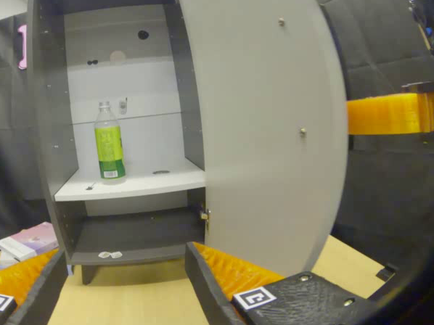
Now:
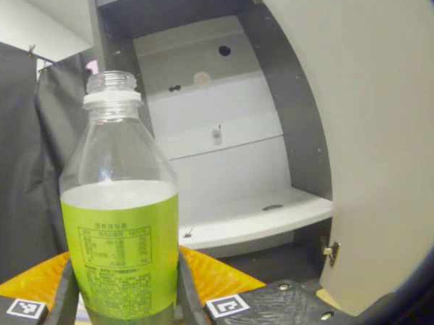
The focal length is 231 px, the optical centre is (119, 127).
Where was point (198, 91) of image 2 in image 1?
[112, 67]
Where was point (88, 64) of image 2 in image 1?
[20, 28]
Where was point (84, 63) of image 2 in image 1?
[17, 26]
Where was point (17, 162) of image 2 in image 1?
out of view
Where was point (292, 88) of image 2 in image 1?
[190, 77]
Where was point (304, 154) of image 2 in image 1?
[193, 131]
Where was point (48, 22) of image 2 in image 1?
out of view
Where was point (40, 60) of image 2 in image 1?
out of view
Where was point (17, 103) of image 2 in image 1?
out of view
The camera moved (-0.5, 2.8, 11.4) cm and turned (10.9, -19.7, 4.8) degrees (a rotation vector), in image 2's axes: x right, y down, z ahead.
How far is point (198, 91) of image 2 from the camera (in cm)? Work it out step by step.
Same point in image 1: (112, 67)
Lens distortion: too large to triangulate
Estimated depth ≈ 65.1 cm
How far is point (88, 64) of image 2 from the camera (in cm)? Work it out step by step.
Same point in image 1: (20, 28)
Lens distortion: too large to triangulate
Estimated depth ≈ 129.3 cm
